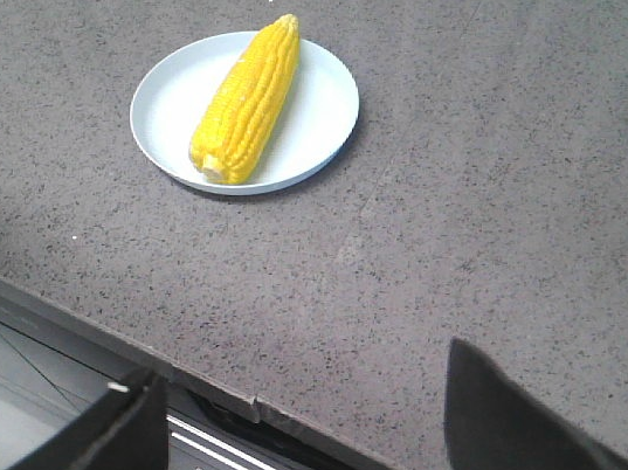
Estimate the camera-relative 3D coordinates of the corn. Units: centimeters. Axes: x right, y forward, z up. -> (-4.6, 40.8, 8.1)
